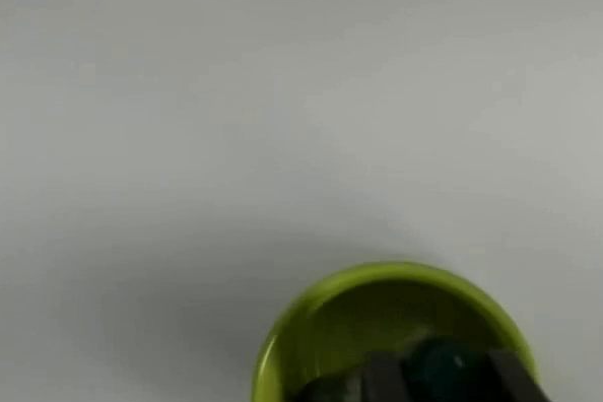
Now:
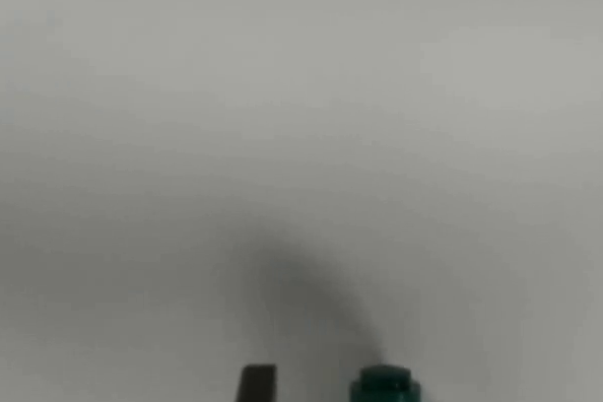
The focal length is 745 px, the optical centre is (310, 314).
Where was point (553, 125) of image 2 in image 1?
out of view
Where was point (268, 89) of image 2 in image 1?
out of view
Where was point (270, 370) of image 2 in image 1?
on the gripper
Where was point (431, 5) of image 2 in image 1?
out of view
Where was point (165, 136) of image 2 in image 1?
out of view
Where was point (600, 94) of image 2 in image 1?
out of view
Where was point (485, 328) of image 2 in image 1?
out of view
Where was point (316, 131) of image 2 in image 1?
out of view
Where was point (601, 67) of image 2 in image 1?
out of view
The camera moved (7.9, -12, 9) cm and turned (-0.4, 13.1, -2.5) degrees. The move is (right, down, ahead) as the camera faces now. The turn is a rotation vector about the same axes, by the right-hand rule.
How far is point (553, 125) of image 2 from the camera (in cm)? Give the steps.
Match in image 1: out of view, so can't triangulate
Depth by eye ≈ 20.4 cm
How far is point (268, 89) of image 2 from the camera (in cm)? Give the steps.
Match in image 1: out of view, so can't triangulate
Depth by eye ≈ 19.9 cm
